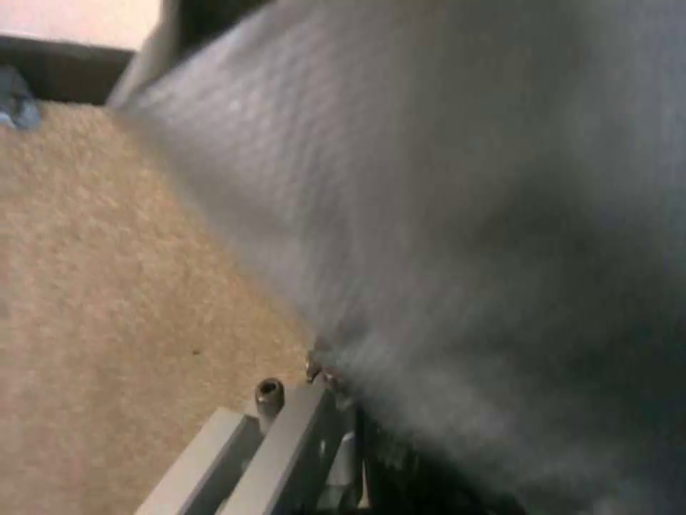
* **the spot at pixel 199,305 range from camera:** 32 cm
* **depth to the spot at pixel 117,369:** 29 cm
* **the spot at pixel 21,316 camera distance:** 28 cm
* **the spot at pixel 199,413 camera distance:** 30 cm
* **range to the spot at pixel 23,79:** 31 cm
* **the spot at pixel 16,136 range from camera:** 32 cm
